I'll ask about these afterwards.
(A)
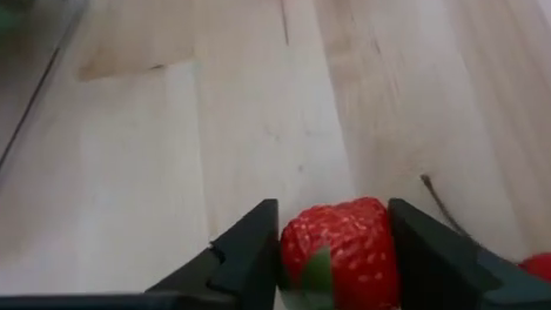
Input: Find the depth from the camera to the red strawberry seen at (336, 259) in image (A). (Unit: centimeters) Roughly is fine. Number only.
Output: 9
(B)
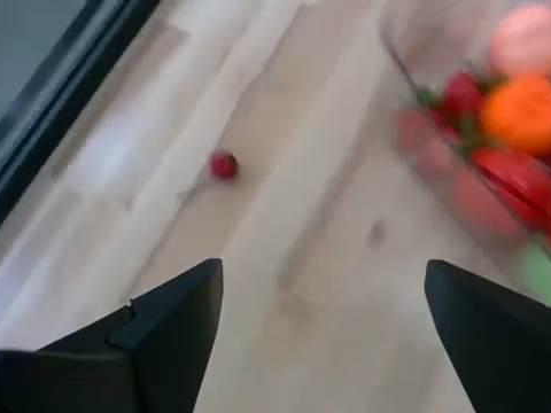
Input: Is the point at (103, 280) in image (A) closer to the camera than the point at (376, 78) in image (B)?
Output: Yep.
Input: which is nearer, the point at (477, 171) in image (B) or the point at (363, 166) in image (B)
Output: point at (477, 171) in image (B)
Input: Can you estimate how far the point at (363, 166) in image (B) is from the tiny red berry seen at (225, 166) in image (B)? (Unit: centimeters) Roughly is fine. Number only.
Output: 11
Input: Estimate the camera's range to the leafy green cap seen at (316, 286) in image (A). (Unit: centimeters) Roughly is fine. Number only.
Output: 9
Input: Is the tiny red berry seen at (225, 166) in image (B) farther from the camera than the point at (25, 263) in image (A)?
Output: Yep.
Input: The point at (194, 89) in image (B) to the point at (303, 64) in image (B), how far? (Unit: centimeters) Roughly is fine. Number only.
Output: 10
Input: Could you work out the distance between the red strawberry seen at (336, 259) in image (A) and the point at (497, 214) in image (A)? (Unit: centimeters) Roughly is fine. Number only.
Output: 5
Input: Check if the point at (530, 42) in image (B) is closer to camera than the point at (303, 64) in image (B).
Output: Yep.
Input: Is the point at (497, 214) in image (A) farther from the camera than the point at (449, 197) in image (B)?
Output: Nope.
